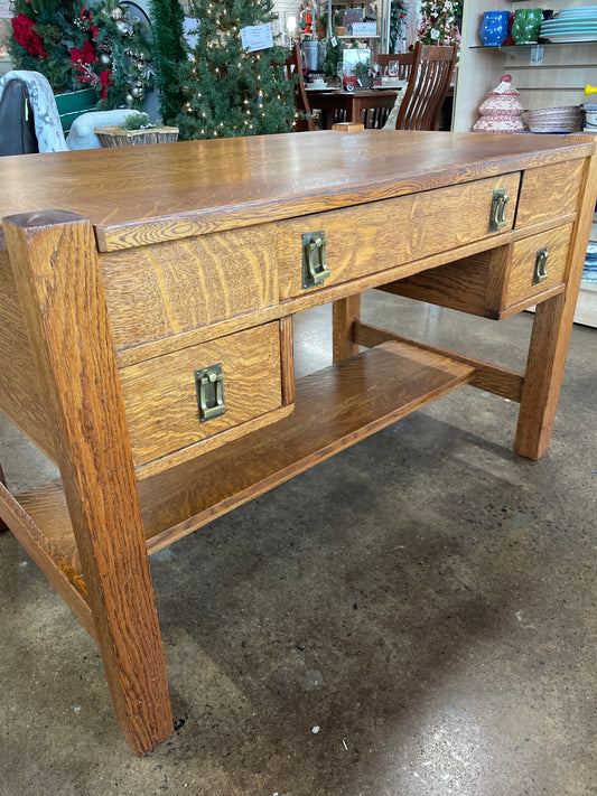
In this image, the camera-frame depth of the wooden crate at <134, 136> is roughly 3.51m.
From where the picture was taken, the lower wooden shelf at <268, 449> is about 1.69m away.
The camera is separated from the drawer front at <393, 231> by 1.51m.
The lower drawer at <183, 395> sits 1.36m from the camera.
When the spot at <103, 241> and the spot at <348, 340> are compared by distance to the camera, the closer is the spot at <103, 241>.
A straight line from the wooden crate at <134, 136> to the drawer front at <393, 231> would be 2.32m long.
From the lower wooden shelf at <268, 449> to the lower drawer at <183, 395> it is 0.37m.
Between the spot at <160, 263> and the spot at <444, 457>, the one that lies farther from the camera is the spot at <444, 457>.
